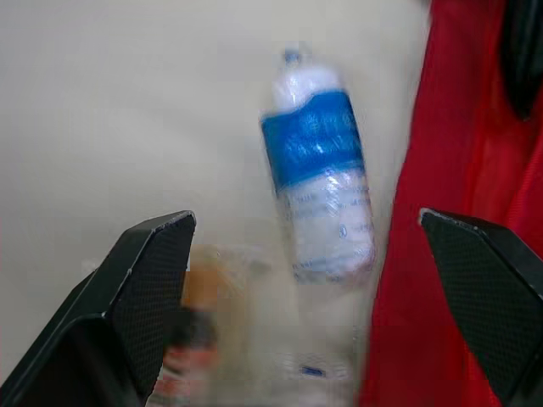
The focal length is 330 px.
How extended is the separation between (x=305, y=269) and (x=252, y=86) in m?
0.085

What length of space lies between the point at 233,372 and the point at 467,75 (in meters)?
0.174

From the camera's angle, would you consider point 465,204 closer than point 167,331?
No

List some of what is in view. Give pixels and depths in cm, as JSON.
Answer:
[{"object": "blue-labelled bottle", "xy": [321, 190], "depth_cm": 13.0}]

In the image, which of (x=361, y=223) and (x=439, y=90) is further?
(x=439, y=90)

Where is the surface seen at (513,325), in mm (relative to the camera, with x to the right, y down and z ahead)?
(46, 24, 62)

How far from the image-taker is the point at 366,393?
0.138 metres

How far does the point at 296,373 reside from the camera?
0.138 meters

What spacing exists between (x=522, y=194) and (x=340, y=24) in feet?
0.384

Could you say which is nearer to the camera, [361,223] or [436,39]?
[361,223]

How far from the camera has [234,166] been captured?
0.480 feet

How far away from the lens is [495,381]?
0.068 m

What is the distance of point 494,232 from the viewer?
0.072m

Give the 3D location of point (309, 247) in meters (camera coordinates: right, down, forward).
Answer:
(0.014, 0.018, 0.133)

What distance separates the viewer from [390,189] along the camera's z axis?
15.7 centimetres

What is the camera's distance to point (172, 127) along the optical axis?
0.143 m

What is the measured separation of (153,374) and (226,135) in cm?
10.3

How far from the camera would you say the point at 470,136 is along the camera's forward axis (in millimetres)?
158
